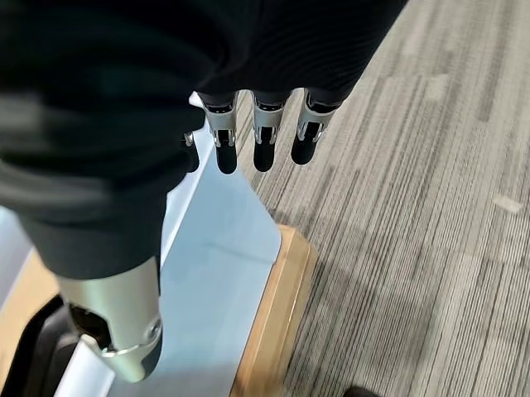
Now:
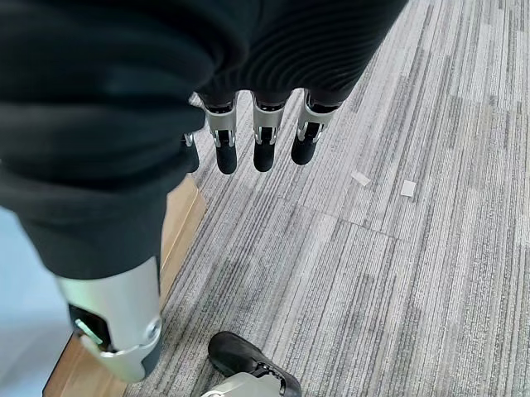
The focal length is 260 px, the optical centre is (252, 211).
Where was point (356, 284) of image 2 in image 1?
[520, 341]
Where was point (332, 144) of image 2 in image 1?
[459, 165]
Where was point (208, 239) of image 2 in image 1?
[324, 287]
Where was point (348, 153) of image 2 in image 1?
[484, 173]
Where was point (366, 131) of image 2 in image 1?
[505, 142]
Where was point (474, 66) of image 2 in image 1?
out of view
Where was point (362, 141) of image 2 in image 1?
[501, 154]
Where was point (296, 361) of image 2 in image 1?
out of view
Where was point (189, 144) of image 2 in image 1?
on the gripper
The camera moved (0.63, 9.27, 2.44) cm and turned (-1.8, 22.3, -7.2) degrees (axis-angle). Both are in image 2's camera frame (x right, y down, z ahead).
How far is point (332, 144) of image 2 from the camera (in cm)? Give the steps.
Same point in image 1: (459, 165)
Lens distortion: small
Corrected for the turn = (459, 165) rotated by (1.8, -22.3, 7.2) degrees = (332, 182)
Shift in y = 182 − 144 = 38 px
Pixels from centre = 182 − 211 = -29 px
Depth = (focal length × move down − pixels from centre × move ahead) / shift = (260 × 9.27 − (-29) × 2.44) / 38 = (2410.2 − (-70.76)) / 38 = 2480.96 / 38 = 65.3 cm
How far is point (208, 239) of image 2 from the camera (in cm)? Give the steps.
Same point in image 1: (324, 287)
Lens distortion: small
Corrected for the turn = (324, 287) rotated by (1.8, -22.3, 7.2) degrees = (212, 278)
Shift in y = 278 − 239 = 39 px
Pixels from centre = 278 − 211 = 67 px
Depth = (focal length × move down − pixels from centre × move ahead) / shift = (260 × 9.27 − 67 × 2.44) / 39 = (2410.2 − 163.48) / 39 = 2246.72 / 39 = 57.6 cm
